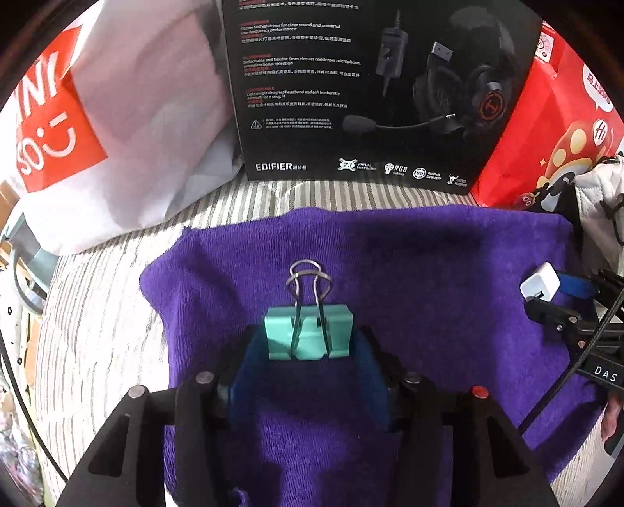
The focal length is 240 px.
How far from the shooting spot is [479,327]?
0.417ft

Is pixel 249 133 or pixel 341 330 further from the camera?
pixel 249 133

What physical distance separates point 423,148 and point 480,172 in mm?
70

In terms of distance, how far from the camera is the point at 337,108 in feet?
0.426

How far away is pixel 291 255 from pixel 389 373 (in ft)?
0.259

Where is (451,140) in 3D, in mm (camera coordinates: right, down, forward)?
(111, -101, 142)

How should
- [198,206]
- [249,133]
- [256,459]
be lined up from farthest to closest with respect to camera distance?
[198,206] > [249,133] > [256,459]

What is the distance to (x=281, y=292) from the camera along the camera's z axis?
0.426 feet

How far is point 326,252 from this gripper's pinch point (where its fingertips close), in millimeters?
46

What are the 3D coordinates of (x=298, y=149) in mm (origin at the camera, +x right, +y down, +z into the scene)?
(-8, -89, 160)

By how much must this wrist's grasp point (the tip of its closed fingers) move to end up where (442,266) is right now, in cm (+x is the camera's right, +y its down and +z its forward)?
(9.1, -3.7, 1.5)

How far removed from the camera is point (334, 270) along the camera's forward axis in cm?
13.8

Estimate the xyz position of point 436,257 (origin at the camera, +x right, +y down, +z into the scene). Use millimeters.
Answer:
(87, -9, 146)

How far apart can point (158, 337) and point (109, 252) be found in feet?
0.334

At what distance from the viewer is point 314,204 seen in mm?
178

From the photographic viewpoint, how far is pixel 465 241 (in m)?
0.143

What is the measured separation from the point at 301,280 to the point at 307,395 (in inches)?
2.44

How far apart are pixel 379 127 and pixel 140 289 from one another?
0.604ft

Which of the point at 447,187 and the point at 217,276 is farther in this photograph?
the point at 447,187

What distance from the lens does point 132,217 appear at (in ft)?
0.437

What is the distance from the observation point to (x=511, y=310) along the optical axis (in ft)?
0.433

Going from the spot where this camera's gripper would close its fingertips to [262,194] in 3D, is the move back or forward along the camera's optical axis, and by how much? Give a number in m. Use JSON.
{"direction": "forward", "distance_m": 0.051}

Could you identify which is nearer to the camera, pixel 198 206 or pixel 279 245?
pixel 279 245

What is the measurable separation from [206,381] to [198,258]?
6.5 cm

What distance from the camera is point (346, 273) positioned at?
139mm

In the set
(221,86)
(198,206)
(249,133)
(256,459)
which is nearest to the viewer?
(256,459)

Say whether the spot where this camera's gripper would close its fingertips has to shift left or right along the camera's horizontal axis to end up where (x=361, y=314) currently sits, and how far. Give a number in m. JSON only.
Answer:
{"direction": "right", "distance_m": 0.030}
